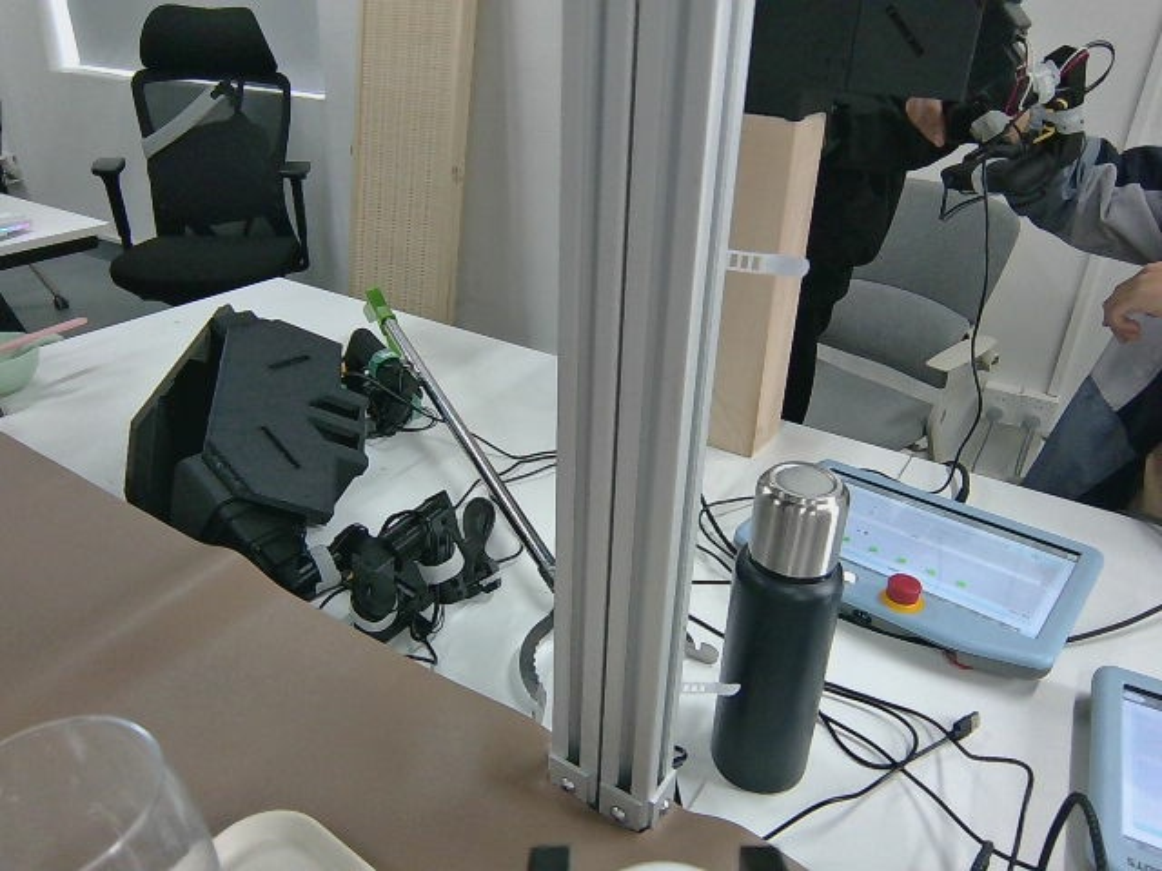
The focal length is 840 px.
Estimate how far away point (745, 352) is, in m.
1.004
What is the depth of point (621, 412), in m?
0.355
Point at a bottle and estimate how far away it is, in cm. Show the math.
Pixel: (788, 576)
Edges: (729, 619), (831, 634)
Apparent size = √((831 - 729)² + (634 - 619)²) = 103 px
Actual size ≈ 6.6 cm
Distance = focal length · actual size / apparent size = 840 · 6.6 / 103 = 53.8 cm
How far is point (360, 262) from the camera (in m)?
2.767
